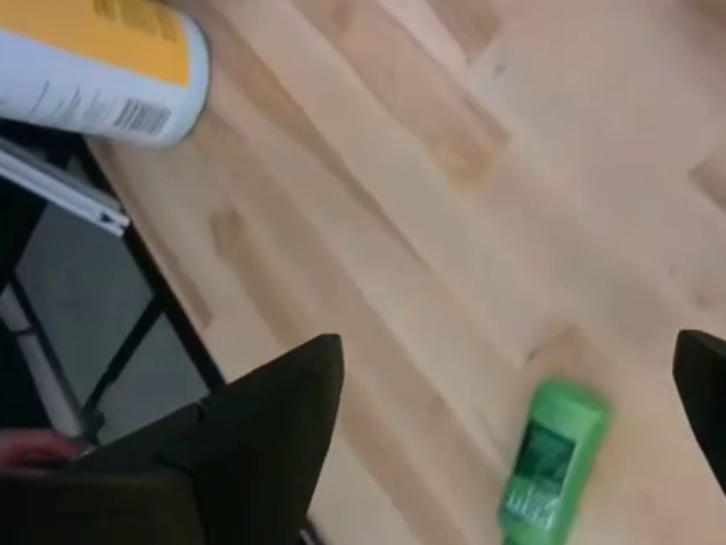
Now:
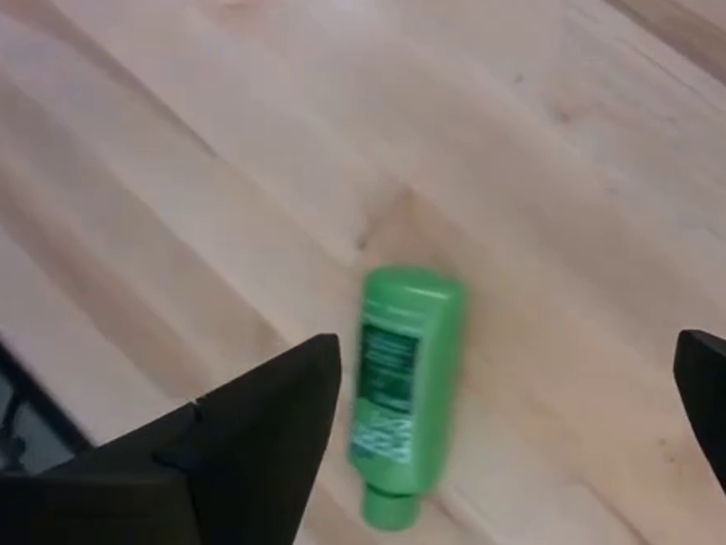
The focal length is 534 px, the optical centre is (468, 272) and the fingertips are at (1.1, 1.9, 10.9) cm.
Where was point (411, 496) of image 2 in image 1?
out of view
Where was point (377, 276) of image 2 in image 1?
[545, 387]
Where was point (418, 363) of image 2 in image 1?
[571, 460]
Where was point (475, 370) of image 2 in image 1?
[605, 470]
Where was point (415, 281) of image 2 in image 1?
[573, 396]
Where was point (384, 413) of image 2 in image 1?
[538, 490]
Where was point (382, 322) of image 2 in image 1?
[547, 423]
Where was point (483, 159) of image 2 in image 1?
[635, 317]
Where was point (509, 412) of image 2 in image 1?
[626, 505]
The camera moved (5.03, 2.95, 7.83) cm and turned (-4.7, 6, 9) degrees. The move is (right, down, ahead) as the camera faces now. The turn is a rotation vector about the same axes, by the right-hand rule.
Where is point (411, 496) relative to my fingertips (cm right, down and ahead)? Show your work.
Match in image 1: out of view, so can't triangulate
Depth ≈ 20.1 cm
Right of the camera = (x − centre x) × depth ÷ focal length = (411 − 468) × 20.1 ÷ 534 = -2.1 cm
Down from the camera = (y − centre y) × depth ÷ focal length = (496 − 272) × 20.1 ÷ 534 = 8.4 cm
Offset = (right, down, depth) − fingertips = (-2.1, 8.4, 20.1) − (1.1, 1.9, 10.9) = (-3.2, 6.5, 9.2) cm
Would closing now pinch that exact spot? no
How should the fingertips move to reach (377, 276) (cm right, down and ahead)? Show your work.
Match in image 1: (545, 387)
Lens distortion: small
With the camera's turn undone = (545, 387) rotated by (4.7, -6, -9) degrees = (501, 332)
Shift in x = 501 − 377 = 124 px
Pixels from centre = 501 − 468 = 33 px
Depth = (focal length × move right − pixels from centre × move ahead) ÷ shift = (534 × 5.03 − 33 × 7.83) ÷ 124 = (2686.02 − 258.39) ÷ 124 = 2427.63 ÷ 124 = 19.6 cm
Right of the camera = (x − centre x) × depth ÷ focal length = (377 − 468) × 19.6 ÷ 534 = -3.3 cm
Down from the camera = (y − centre y) × depth ÷ focal length = (276 − 272) × 19.6 ÷ 534 = 0.1 cm
Offset = (right, down, depth) − fingertips = (-3.3, 0.1, 19.6) − (1.1, 1.9, 10.9) = (-4.4, -1.8, 8.7) cm
Would closing now pinch that exact spot? no
